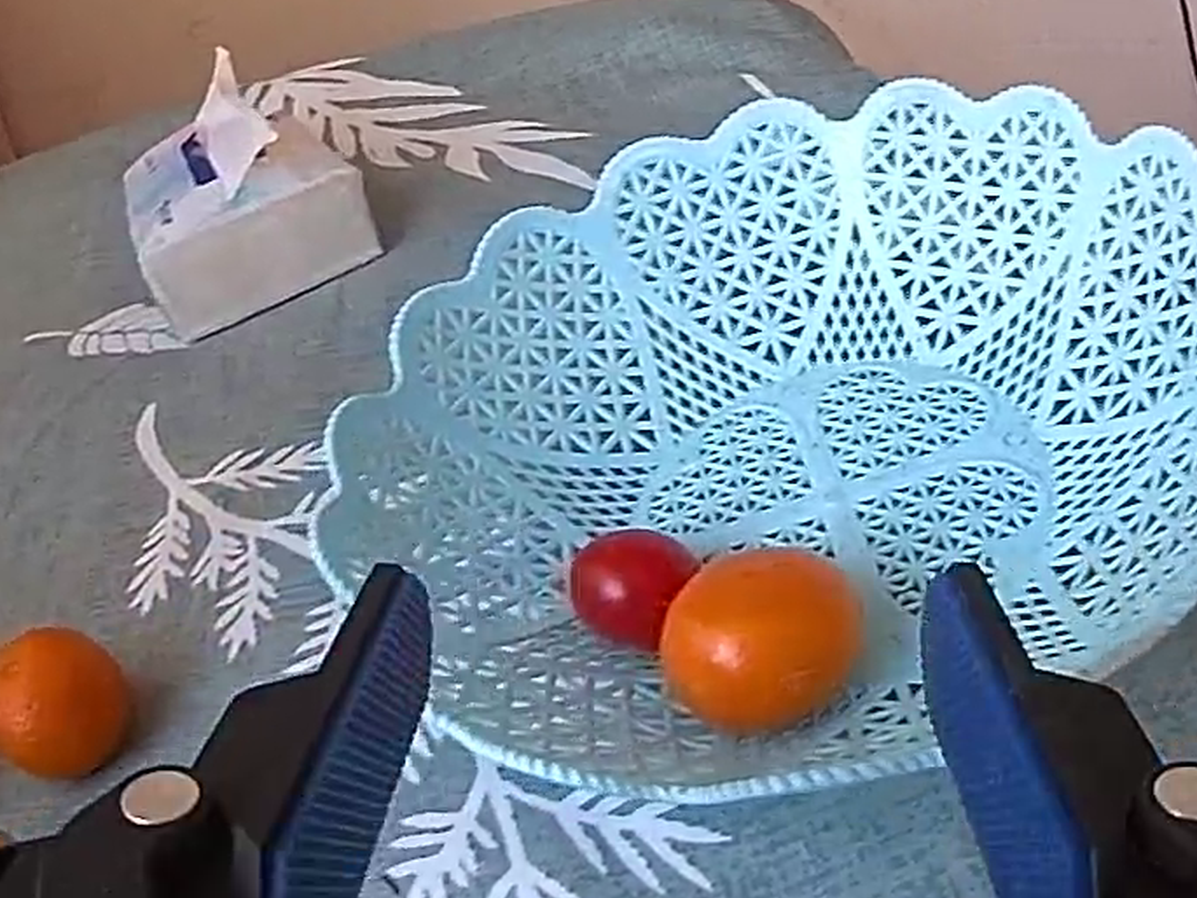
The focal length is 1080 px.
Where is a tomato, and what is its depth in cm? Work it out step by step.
Location: (629, 586)
Edge pixels: (596, 636), (652, 531)
Apparent span = √((652 − 596)² + (636 − 531)²) = 119 px
True span ≈ 2.6 cm
Depth = focal length × true span / apparent span = 1080 × 2.6 / 119 = 23.6 cm
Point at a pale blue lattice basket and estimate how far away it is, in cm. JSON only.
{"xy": [855, 224], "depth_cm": 30.3}
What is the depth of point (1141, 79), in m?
1.352
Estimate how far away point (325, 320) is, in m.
0.385
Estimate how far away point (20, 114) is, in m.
1.128
